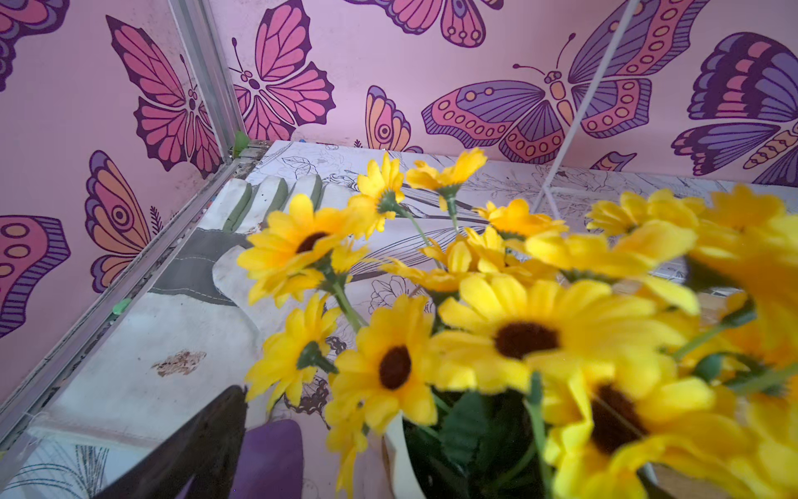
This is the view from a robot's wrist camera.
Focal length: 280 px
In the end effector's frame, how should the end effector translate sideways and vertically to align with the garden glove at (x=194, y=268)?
The gripper should go 0.165 m to the left and 0.038 m down.
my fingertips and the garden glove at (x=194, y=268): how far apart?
About 0.222 m straight-line.
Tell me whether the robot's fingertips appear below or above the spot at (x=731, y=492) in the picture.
In the picture, the robot's fingertips are above the spot at (x=731, y=492).
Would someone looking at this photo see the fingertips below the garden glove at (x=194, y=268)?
Yes.
